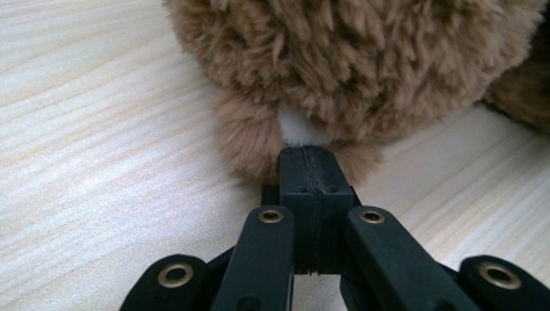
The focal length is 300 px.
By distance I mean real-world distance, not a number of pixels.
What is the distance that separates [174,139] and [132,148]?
0.016 m

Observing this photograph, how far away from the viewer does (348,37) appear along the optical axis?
3.16 inches

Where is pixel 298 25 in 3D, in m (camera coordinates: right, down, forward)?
(0.006, -0.035, 0.080)

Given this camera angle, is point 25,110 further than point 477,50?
Yes

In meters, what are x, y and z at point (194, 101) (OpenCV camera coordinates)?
(-0.036, -0.024, 0.132)

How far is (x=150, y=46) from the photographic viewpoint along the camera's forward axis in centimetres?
14.7

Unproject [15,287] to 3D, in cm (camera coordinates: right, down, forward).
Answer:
(-7.7, 3.9, 8.8)

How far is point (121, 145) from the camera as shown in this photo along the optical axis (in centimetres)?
11.7

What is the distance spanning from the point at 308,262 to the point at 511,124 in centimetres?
14.1

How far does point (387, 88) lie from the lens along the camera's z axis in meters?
0.088

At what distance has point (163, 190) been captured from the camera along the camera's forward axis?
0.109 m

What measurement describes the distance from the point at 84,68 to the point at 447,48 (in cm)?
14.6

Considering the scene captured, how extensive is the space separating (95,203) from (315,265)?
0.262 ft

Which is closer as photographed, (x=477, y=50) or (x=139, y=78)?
(x=477, y=50)

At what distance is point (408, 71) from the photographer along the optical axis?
0.084m

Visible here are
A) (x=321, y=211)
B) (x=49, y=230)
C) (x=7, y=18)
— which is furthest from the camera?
(x=7, y=18)

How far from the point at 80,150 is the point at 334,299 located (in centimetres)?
10.8

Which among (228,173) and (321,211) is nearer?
(321,211)

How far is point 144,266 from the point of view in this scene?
0.095m

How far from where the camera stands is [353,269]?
0.221 ft

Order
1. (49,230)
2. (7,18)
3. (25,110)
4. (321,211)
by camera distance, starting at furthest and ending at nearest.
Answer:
1. (7,18)
2. (25,110)
3. (49,230)
4. (321,211)

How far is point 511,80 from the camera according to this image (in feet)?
0.455

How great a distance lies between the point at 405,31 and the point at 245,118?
0.051m
